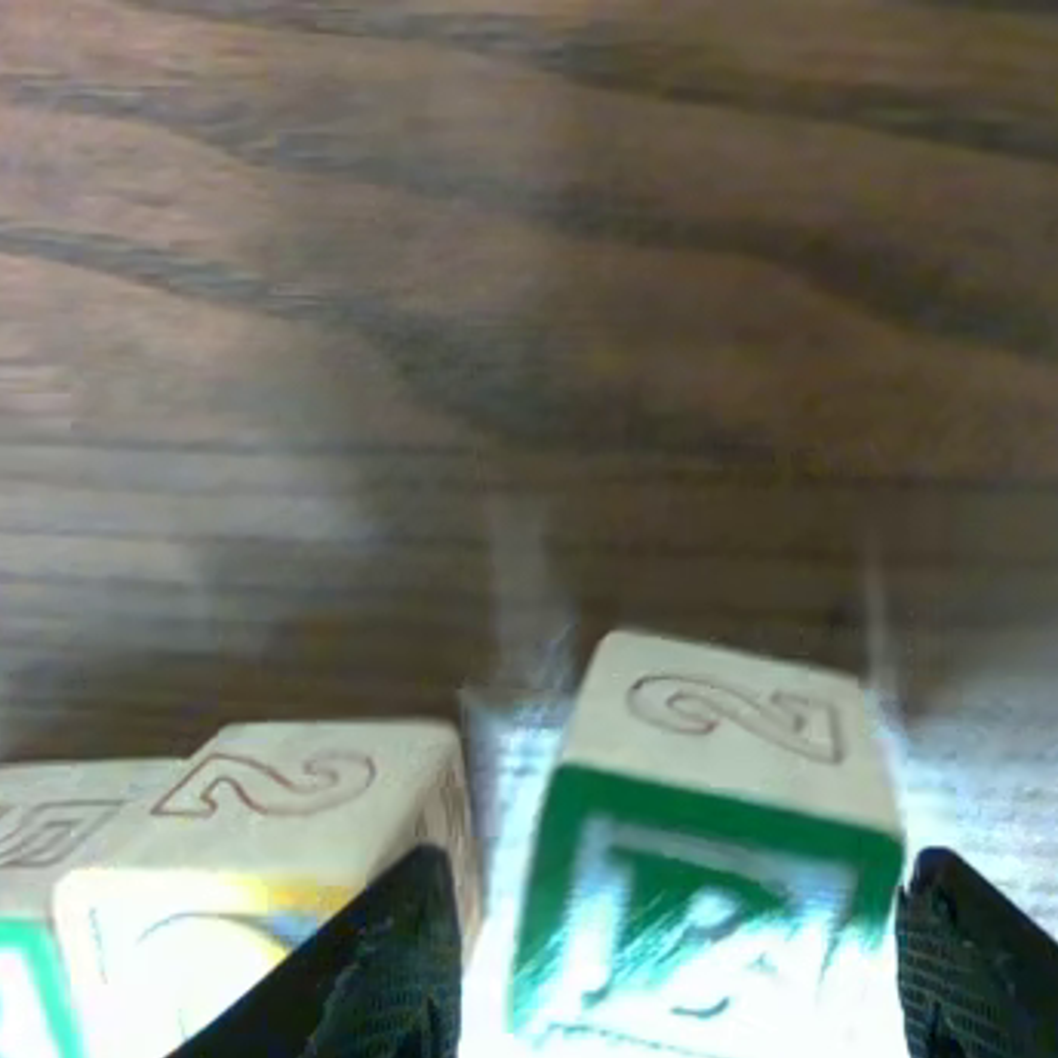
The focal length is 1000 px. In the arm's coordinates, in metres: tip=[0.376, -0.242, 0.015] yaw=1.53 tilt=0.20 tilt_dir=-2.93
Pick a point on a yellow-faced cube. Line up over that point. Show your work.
Yellow-faced cube: pixel (266, 878)
Where the gripper would land: (658, 908)
Offset right in the picture: about -0.034 m
Offset up in the picture: about 0.006 m
Picture right, in the arm's axes = (cos(yaw), sin(yaw)) = (cos(1.53), sin(1.53)) = (0.041, 0.999)
Picture up, in the arm's axes = (-sin(yaw), cos(yaw)) = (-0.999, 0.041)
Move = offset right * picture right + offset up * picture up = -0.034 * (0.041, 0.999) + 0.006 * (-0.999, 0.041) = (-0.007, -0.034) m
Target = tip + move = (0.376, -0.242) + (-0.007, -0.034) = (0.369, -0.276) m
Length of the move = sqrt((-0.007)^2 + (-0.034)^2) = 0.035 m
Lined up before the move (within 0.02 m)? 0.035 >= 0.02, so no
